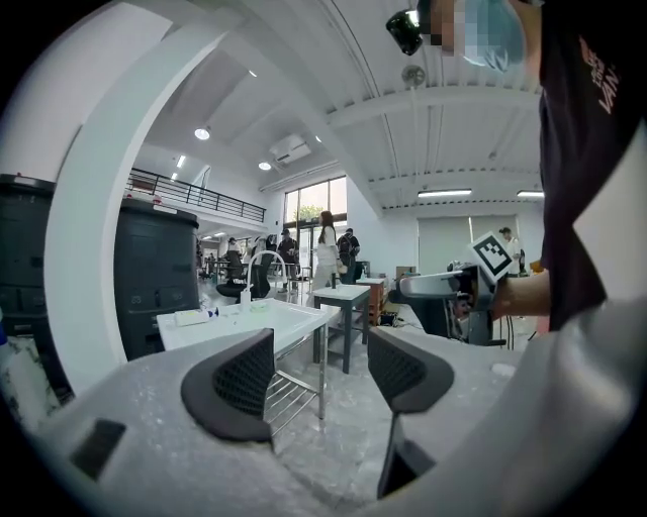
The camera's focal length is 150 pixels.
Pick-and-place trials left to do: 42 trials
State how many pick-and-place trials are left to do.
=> There are 42 trials left to do.
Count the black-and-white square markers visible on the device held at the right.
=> There is one black-and-white square marker visible.
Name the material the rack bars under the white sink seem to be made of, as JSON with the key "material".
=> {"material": "metal"}
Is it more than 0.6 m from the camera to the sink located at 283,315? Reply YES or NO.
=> YES
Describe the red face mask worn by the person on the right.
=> The face mask worn by the person on the right is light blue, not red.
